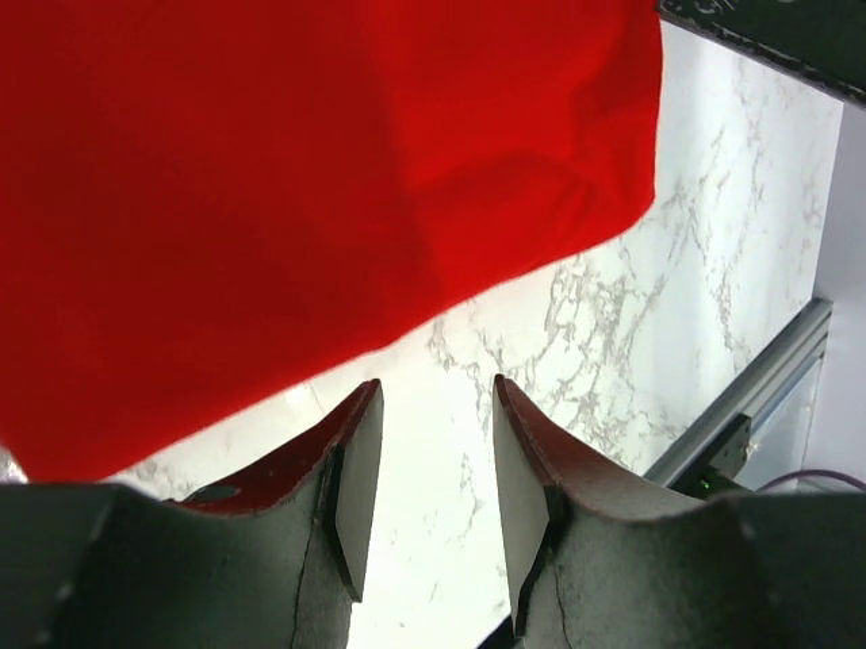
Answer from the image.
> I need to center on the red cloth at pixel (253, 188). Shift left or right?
left
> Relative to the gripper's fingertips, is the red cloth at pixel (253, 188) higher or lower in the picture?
higher
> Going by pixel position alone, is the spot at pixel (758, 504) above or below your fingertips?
below
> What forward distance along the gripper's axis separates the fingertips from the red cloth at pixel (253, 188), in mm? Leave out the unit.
48
